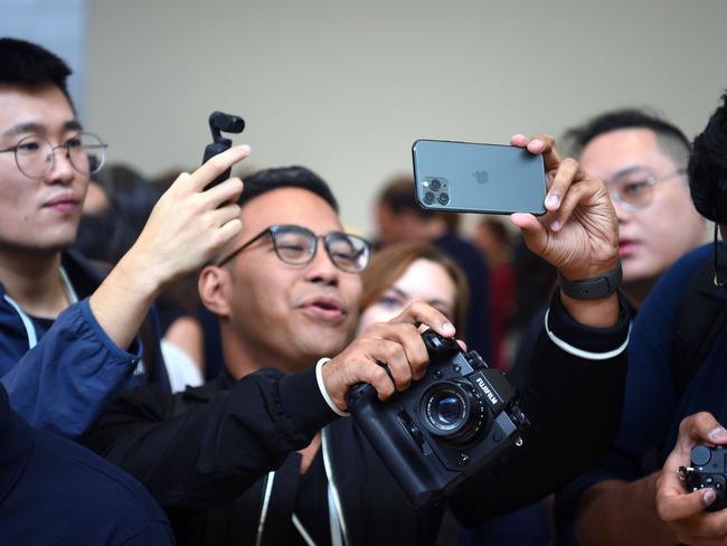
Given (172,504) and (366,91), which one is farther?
(366,91)

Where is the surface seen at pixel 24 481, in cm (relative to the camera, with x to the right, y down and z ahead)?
(-41, 25, 121)

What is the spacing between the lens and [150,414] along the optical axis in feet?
5.39

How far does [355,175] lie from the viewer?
16.7 ft

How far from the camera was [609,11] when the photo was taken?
14.7 ft

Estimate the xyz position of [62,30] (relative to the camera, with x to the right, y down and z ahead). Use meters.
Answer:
(-1.49, -1.19, 4.97)

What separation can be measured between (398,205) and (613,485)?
267cm

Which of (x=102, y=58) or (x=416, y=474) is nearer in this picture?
(x=416, y=474)

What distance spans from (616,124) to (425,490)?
133cm

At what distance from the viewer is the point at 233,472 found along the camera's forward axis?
1.36 meters

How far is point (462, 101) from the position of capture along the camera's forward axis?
489cm

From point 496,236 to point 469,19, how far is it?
1.08m

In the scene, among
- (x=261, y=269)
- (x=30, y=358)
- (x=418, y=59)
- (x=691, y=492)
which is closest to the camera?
(x=691, y=492)

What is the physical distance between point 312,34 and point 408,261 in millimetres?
2839

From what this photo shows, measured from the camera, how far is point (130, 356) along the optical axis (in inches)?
57.2

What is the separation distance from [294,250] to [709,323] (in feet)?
2.45

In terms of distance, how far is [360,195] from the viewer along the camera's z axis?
5082mm

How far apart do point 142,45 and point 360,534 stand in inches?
155

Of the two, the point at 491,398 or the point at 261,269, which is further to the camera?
the point at 261,269

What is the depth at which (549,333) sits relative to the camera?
57.4 inches

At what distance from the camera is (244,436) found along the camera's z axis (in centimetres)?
136

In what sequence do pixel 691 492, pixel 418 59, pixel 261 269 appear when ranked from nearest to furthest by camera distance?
pixel 691 492, pixel 261 269, pixel 418 59

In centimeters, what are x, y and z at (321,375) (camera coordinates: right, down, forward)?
(-6, 14, 137)
